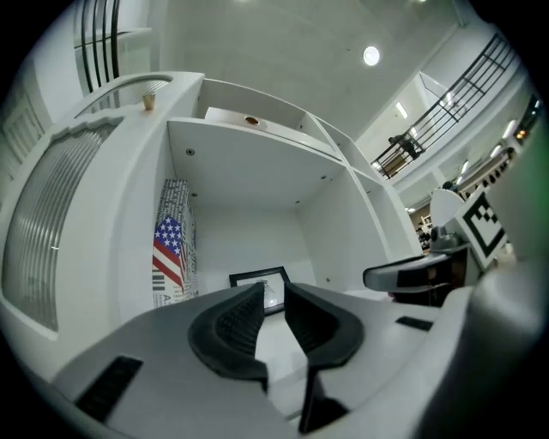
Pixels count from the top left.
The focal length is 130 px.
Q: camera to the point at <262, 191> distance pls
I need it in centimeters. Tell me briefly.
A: 34 cm.
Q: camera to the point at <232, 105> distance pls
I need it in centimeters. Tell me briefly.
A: 36 cm.
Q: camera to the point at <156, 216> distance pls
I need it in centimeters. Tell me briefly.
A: 14 cm.
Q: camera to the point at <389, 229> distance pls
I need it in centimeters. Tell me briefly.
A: 42 cm.
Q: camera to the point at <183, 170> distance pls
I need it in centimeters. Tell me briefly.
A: 21 cm.
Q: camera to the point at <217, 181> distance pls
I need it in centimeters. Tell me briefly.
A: 27 cm.
